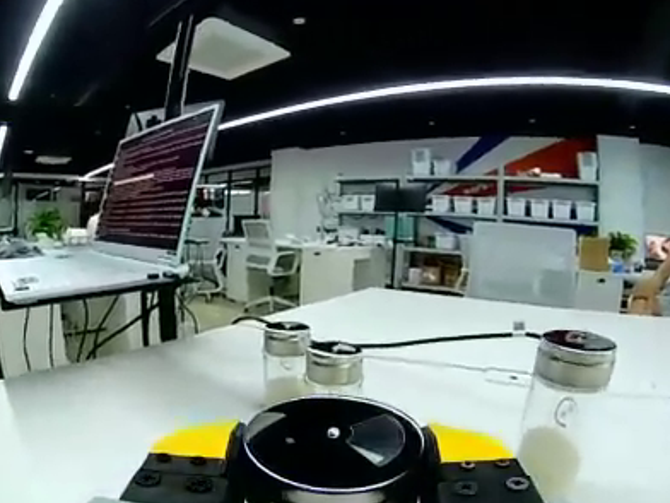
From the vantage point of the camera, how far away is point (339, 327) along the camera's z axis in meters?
0.674

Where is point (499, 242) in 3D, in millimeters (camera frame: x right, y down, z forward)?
(691, -43, 1401)

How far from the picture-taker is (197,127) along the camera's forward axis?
19.75 inches

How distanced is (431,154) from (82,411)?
560.1 centimetres

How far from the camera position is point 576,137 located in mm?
4156

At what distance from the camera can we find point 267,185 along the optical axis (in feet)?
19.668

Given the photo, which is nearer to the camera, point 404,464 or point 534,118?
point 404,464

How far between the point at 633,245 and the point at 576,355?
320.0 centimetres

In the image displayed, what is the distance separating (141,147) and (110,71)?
0.609ft

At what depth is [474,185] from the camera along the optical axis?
4995 millimetres

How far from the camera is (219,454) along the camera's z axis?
3.11 inches

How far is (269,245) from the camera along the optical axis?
3855 millimetres

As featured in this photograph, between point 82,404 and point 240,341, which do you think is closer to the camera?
point 82,404

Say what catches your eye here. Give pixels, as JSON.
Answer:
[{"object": "white table", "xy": [48, 452]}, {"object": "black cable", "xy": [462, 337]}]

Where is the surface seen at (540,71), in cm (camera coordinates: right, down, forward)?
(219.0, -195.0, 303.8)

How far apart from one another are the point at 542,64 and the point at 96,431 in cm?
411.3

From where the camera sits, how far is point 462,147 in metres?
5.184
